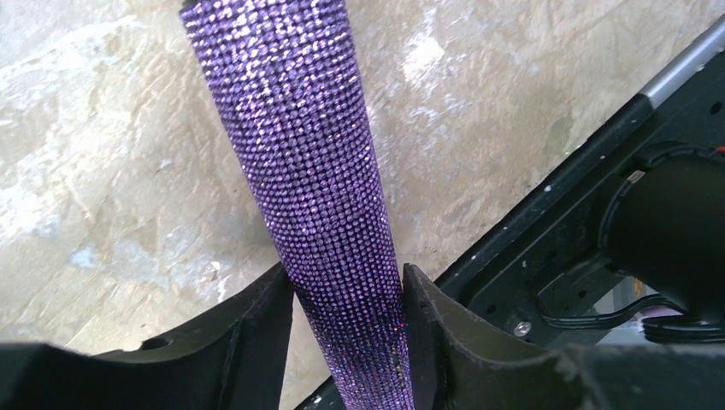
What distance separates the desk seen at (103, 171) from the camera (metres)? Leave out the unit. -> 0.121
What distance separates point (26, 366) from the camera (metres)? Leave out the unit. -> 0.033
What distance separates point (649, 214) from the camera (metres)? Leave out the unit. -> 0.160
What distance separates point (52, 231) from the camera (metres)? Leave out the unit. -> 0.125
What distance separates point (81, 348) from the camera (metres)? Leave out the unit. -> 0.146
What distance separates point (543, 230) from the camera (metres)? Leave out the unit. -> 0.176
